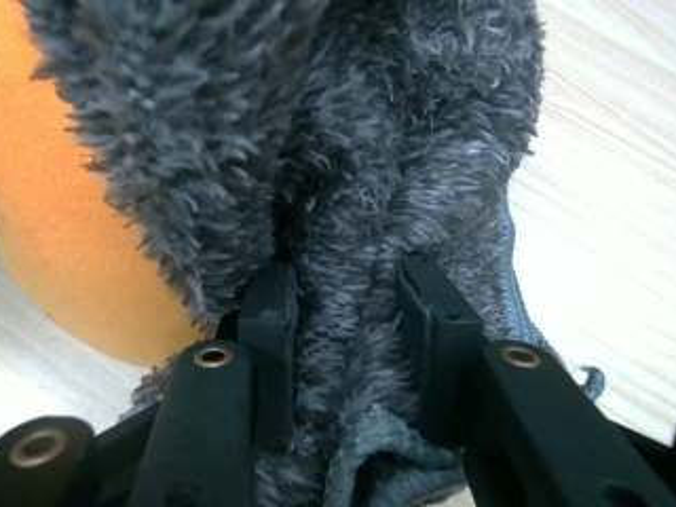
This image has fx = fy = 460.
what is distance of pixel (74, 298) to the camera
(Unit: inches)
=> 3.4 in.
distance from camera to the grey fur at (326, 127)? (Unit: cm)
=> 8.7 cm.
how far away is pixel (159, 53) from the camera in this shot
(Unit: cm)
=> 5.9 cm.
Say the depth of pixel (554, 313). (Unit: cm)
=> 20.5 cm.
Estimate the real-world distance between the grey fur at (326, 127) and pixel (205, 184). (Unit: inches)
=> 1.1 in.
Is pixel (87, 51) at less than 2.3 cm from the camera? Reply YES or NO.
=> NO.
